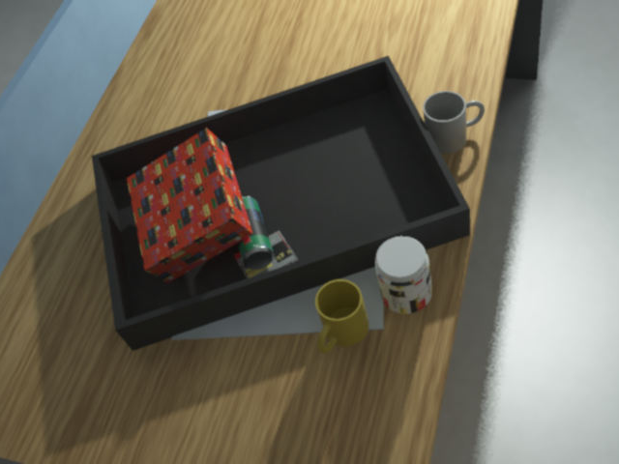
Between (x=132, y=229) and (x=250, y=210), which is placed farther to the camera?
(x=132, y=229)

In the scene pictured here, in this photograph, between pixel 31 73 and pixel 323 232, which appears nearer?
pixel 323 232

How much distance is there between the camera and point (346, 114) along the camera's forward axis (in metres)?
1.49

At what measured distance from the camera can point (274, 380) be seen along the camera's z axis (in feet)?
3.92

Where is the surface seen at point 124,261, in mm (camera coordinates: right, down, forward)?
(-335, 53, 1378)

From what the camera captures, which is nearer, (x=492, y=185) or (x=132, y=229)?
(x=132, y=229)

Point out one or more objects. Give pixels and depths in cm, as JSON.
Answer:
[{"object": "jar", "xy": [403, 275], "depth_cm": 113.0}, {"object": "can", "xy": [256, 242], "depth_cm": 125.7}, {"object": "mug", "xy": [452, 130], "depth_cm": 134.2}]

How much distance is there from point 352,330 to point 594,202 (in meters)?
1.47

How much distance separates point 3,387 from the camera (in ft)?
4.21

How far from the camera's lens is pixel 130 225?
4.697ft

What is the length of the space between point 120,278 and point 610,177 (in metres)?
1.70

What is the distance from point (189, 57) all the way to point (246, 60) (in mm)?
137

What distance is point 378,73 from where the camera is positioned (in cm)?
147.7

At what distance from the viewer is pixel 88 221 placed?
1461 millimetres

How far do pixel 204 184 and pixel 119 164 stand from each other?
0.28 metres

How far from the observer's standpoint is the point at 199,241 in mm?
1245

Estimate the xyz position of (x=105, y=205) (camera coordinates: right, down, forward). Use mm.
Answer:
(-369, -48, 1385)

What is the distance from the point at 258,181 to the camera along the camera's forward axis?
1436mm
